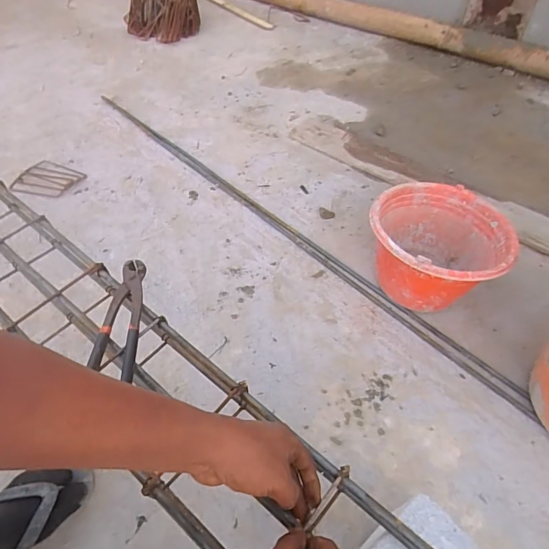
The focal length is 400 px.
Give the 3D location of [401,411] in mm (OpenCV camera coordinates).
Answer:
(217, 233, 687)

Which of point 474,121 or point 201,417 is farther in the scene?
point 474,121

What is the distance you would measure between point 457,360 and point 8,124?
1.54 meters

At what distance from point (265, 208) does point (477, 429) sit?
0.64 metres

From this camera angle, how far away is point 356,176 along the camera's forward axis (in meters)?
1.07

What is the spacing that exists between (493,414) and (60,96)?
5.548 ft

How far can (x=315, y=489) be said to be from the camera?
1.269 feet

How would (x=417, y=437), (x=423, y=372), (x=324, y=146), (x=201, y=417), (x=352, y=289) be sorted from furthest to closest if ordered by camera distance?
1. (x=324, y=146)
2. (x=352, y=289)
3. (x=423, y=372)
4. (x=417, y=437)
5. (x=201, y=417)

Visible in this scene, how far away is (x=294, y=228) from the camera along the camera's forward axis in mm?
955

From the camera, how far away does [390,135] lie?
4.103ft

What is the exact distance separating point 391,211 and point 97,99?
47.97 inches

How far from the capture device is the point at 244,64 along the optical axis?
5.141 feet

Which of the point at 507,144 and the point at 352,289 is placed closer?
the point at 352,289

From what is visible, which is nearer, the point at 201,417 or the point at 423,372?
the point at 201,417

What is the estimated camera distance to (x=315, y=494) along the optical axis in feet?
1.26

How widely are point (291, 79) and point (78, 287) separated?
110.1 centimetres

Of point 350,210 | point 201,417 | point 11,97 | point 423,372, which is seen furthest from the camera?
point 11,97

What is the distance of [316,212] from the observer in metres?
0.98

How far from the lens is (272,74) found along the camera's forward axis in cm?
149.6

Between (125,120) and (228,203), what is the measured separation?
64.3 cm

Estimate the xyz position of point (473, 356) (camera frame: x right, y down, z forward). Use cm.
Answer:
(36.6, 15.0, 74.2)

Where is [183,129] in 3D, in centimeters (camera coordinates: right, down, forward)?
(-29.4, -47.2, 131.0)

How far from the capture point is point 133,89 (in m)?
1.55
